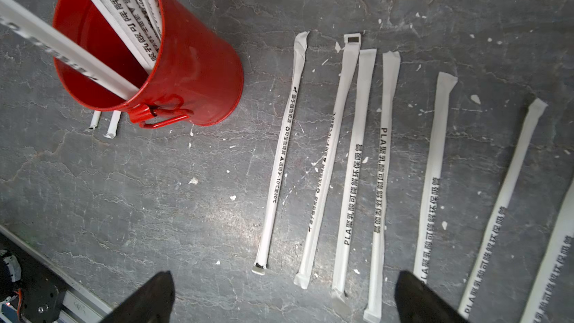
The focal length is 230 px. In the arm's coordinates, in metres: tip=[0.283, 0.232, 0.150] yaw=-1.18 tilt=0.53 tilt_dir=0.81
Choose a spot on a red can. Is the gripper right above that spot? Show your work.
Red can: pixel (191, 80)
Spot straight below the gripper: (321, 209)
Gap right in the picture ≈ -0.088 m
Gap up in the picture ≈ 0.100 m
Picture right, in the arm's axes = (cos(yaw), sin(yaw)) = (cos(-1.18), sin(-1.18)) = (0.381, -0.925)
Picture up, in the arm's axes = (-sin(yaw), cos(yaw)) = (0.925, 0.381)
Move = gap right × picture right + gap up × picture up = -0.088 × (0.381, -0.925) + 0.100 × (0.925, 0.381) = (0.059, 0.119) m
Target = tip + move = (0.283, 0.232) + (0.059, 0.119) = (0.342, 0.351) m
Distance to move = √(0.059² + 0.119²) = 0.133 m
Lined up (within 0.02 m)? 0.133 ≥ 0.02, so no
